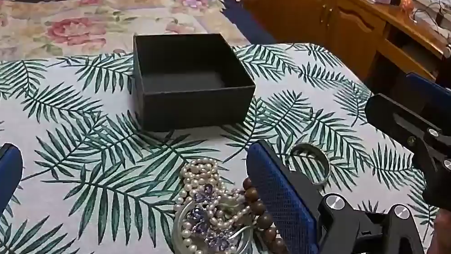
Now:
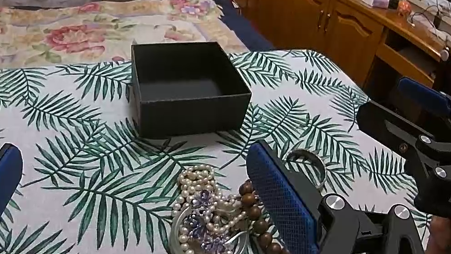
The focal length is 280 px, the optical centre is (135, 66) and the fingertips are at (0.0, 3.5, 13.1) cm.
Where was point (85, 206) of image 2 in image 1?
[86, 200]
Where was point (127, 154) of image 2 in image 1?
[129, 147]
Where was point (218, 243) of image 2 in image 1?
[221, 239]
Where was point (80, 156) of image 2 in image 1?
[81, 148]
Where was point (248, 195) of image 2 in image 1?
[252, 189]
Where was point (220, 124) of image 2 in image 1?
[224, 117]
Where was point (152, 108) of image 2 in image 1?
[155, 100]
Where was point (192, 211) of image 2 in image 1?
[196, 205]
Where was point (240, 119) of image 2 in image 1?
[243, 112]
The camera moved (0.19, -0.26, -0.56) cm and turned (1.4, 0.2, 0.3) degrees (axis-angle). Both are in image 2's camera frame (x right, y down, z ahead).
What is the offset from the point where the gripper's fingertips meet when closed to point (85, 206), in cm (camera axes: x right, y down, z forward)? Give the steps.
In image 1: (86, 200)
Lens distortion: too large to triangulate
Depth ≈ 23.8 cm
Right of the camera ≈ -4.7 cm
Down from the camera ≈ 13.3 cm
Offset = (right, down, depth) − fingertips = (-4.7, 13.3, 23.8) − (0.0, 3.5, 13.1) = (-4.7, 9.8, 10.7) cm
Between the fingers? no
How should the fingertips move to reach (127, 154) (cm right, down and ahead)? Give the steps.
In image 1: (129, 147)
Lens distortion: small
With the camera's turn undone = (129, 147) rotated by (-1.4, -0.2, -0.3) degrees = (128, 155)
Disparity in x = 128 − 127 = 1 px, too small to triangulate
Depth ≈ 29.7 cm
Right of the camera ≈ -0.8 cm
Down from the camera ≈ 9.7 cm
Offset = (right, down, depth) − fingertips = (-0.8, 9.7, 29.7) − (0.0, 3.5, 13.1) = (-0.8, 6.2, 16.6) cm
Between the fingers? no
